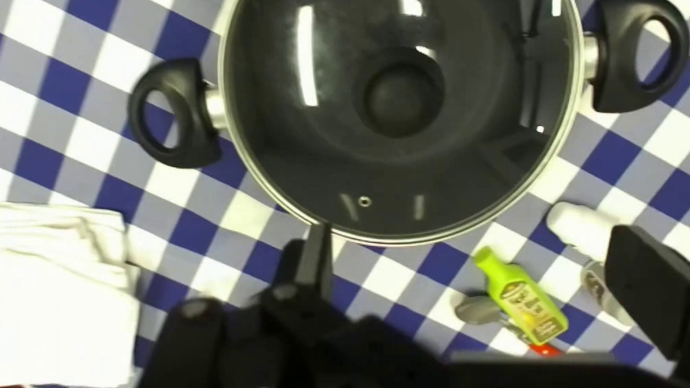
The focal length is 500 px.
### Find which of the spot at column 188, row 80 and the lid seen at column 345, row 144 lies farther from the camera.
the lid seen at column 345, row 144

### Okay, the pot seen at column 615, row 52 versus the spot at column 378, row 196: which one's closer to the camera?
the pot seen at column 615, row 52

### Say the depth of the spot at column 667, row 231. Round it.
49 centimetres

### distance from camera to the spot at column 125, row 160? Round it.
51 centimetres

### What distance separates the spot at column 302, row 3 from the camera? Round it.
41 centimetres

